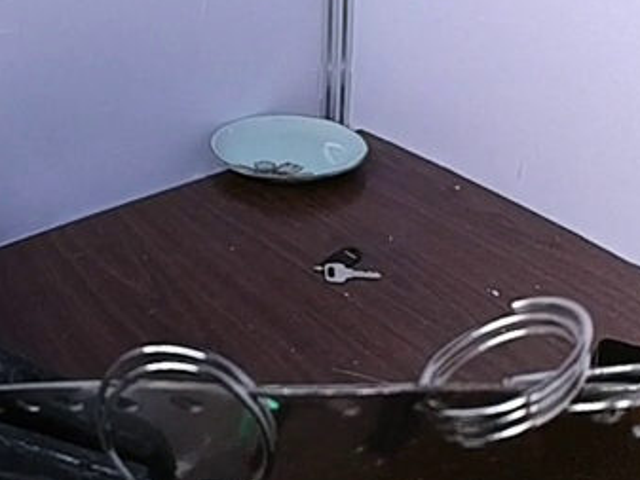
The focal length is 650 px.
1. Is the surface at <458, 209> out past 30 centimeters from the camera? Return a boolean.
true
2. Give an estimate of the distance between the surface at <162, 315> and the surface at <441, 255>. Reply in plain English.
Estimated: 28.3 centimeters.
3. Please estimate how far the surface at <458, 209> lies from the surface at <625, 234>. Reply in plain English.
Best guess: 19.3 centimeters.
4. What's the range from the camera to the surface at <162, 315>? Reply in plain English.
That's 53.6 centimeters.
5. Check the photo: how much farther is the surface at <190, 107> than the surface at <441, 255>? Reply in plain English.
Roughly 15.5 centimeters farther from the camera.
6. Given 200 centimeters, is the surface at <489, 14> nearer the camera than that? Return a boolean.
true
